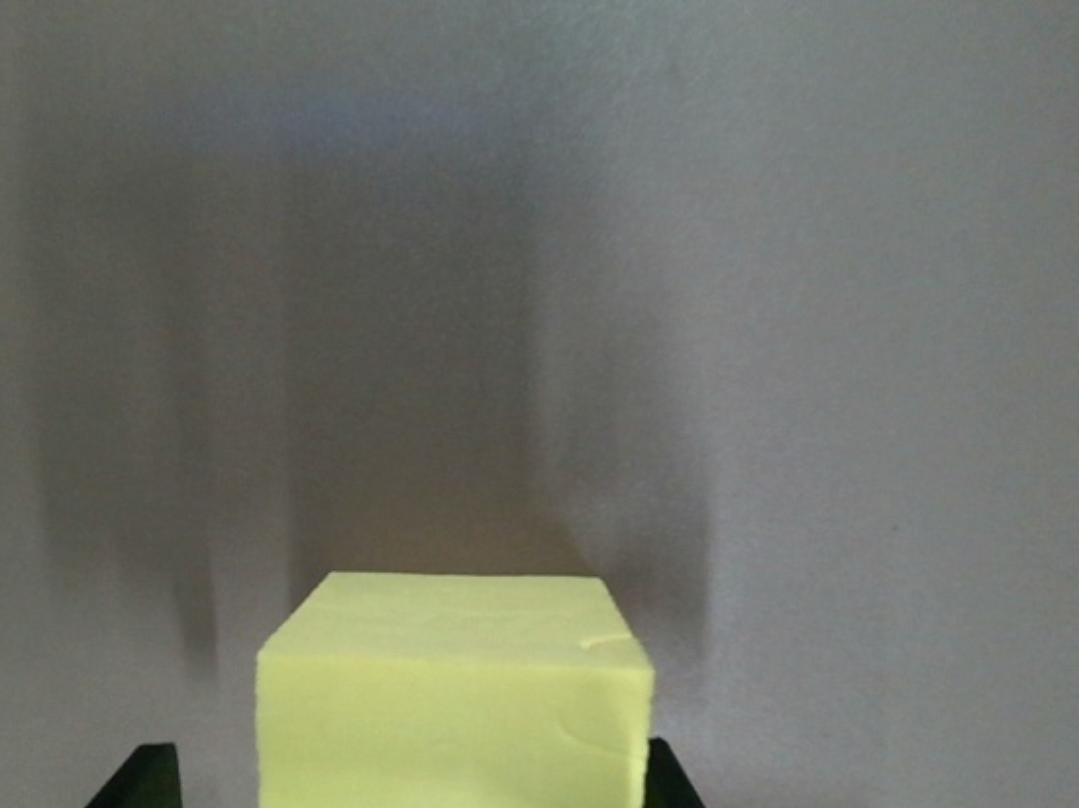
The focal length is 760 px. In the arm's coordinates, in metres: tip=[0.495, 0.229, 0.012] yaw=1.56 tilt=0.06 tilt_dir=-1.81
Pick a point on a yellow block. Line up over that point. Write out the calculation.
Yellow block: at (452, 756)
Going straight down, the gripper lands at: (406, 750)
Offset right in the image ≈ 0.014 m
Offset up in the image ≈ 0.020 m
Image right, in the arm's axes = (cos(yaw), sin(yaw)) = (cos(1.56), sin(1.56)) = (0.011, 1.000)
Image up, in the arm's axes = (-sin(yaw), cos(yaw)) = (-1.000, 0.011)
Move = offset right × image right + offset up × image up = 0.014 × (0.011, 1.000) + 0.020 × (-1.000, 0.011) = (-0.020, 0.014) m
Goal = tip + move = (0.495, 0.229) + (-0.020, 0.014) = (0.475, 0.243) m
Length of the move = √((-0.020)² + 0.014²) = 0.024 m
Lined up before the move (within 0.02 m)? 0.024 ≥ 0.02, so no
